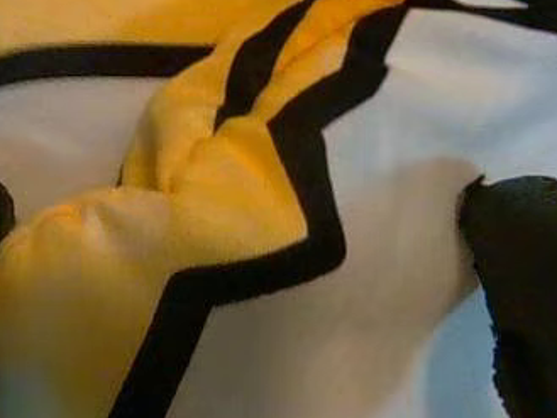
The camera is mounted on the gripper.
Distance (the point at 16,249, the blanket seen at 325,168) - 1.6 inches
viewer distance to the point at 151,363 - 3.3 inches
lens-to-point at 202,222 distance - 3.3 inches
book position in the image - No book in view
